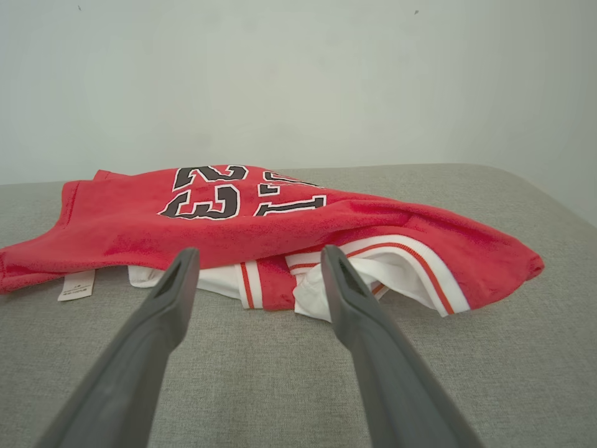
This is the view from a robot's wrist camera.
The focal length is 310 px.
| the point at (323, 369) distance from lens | 8 inches |
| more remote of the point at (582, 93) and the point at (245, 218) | the point at (582, 93) |
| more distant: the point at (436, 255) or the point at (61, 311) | the point at (61, 311) |
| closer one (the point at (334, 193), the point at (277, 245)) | the point at (277, 245) |
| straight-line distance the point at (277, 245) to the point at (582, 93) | 29 inches |
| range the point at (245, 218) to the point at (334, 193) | 3 inches |
